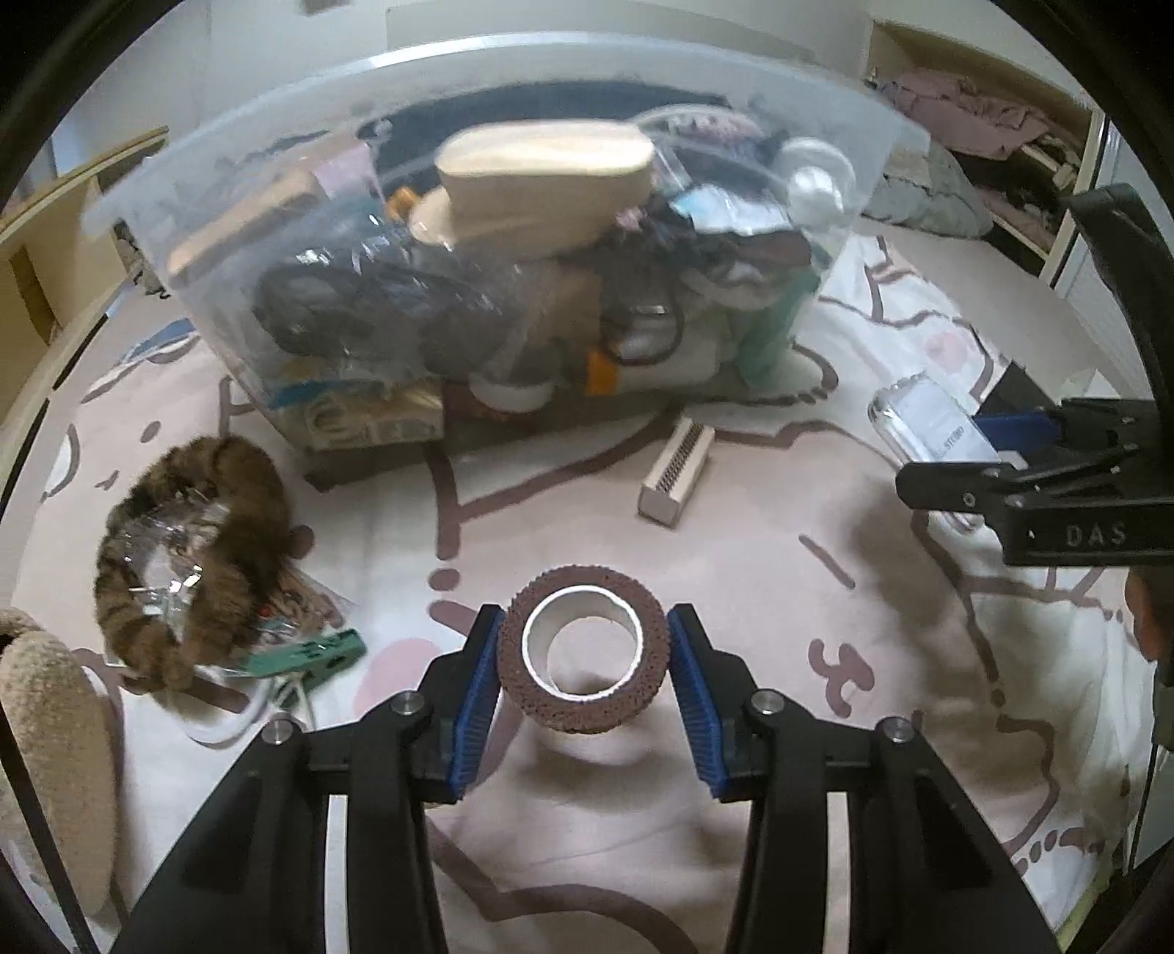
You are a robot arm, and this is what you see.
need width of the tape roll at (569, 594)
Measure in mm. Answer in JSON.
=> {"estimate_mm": 40}
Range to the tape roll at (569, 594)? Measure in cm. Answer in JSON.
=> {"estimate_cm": 11.1}
